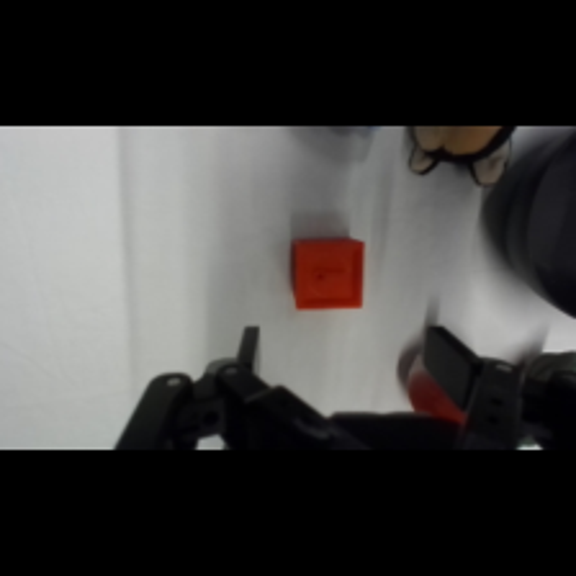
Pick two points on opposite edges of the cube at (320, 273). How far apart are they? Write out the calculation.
Actual span ~ 5.7 cm
Endpoints: (291, 273), (361, 273)
Span in the image = 361 - 291 = 70 px
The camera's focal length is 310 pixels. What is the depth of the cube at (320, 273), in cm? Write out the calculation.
Depth = focal length * actual span / span in the image = 310 * 5.7 / 70 = 25.2 cm
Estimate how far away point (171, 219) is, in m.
0.292
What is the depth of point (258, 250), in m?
0.298
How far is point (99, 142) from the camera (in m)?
0.277
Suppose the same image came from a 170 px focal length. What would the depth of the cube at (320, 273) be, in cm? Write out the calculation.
Depth = focal length * actual span / span in the image = 170 * 5.7 / 70 = 13.8 cm
